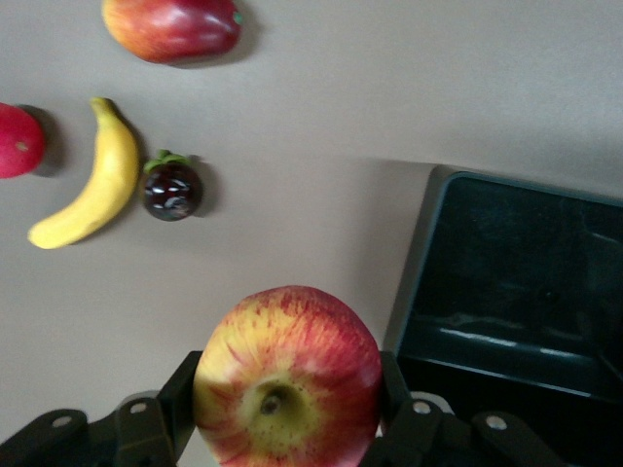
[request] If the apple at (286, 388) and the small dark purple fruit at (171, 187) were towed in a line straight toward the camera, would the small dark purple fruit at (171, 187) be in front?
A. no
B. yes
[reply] A
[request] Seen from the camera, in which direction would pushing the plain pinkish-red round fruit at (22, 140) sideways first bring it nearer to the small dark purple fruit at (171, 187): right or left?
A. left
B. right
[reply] B
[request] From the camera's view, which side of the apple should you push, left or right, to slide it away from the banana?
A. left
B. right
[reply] A
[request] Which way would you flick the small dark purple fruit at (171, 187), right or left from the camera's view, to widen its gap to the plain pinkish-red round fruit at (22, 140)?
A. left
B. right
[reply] B
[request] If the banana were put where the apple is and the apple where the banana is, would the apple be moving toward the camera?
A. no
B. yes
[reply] A
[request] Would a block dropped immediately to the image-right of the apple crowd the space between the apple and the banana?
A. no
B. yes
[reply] A
